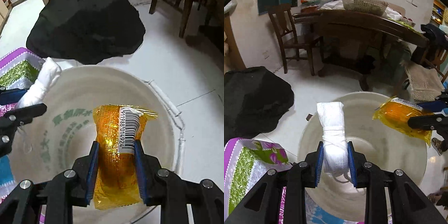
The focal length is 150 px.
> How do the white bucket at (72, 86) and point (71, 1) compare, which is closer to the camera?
The white bucket at (72, 86).
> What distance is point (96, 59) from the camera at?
1.006 m.
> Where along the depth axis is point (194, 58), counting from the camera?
0.897 m.
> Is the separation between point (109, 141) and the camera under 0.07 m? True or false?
False.
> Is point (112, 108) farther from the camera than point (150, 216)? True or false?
False.
